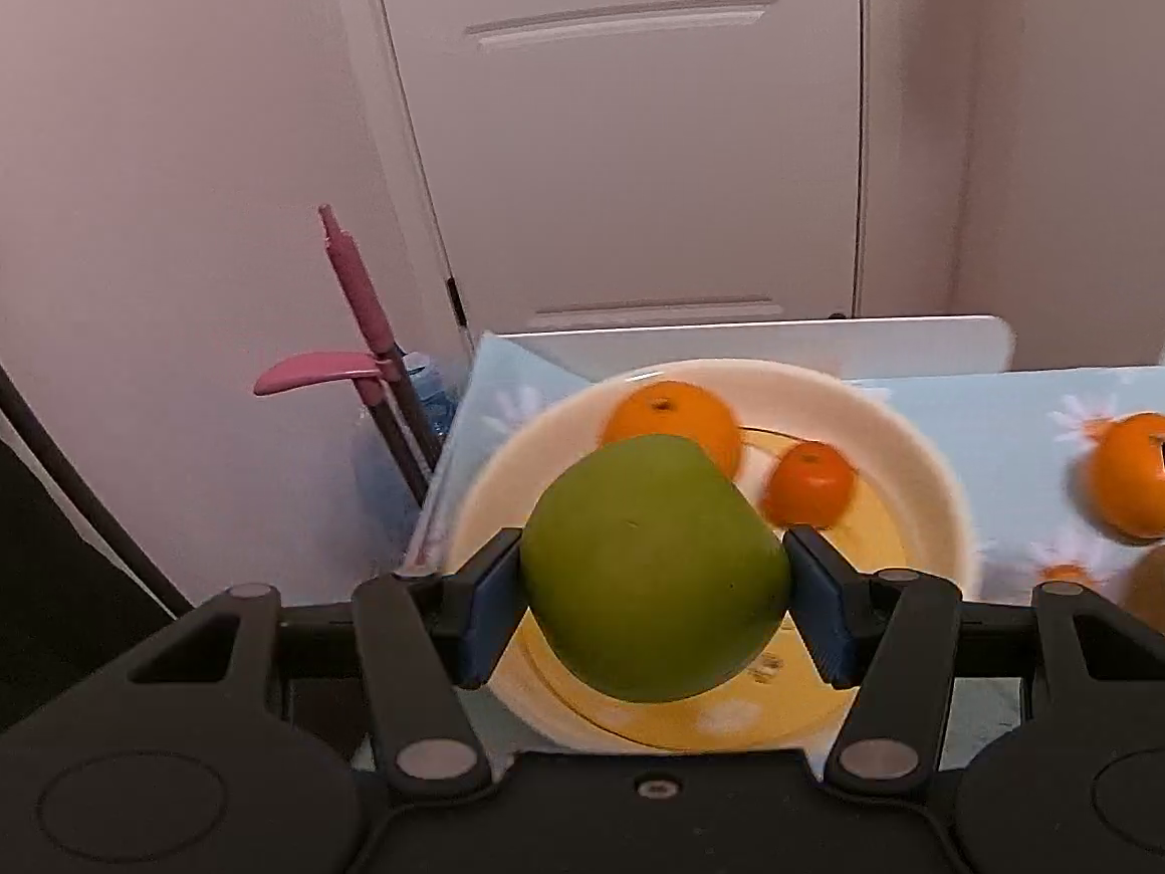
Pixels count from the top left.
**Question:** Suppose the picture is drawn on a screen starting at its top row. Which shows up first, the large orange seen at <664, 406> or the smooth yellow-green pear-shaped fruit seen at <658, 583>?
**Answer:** The large orange

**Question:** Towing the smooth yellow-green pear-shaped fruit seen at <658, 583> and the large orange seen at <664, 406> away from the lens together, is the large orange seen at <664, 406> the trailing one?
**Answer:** No

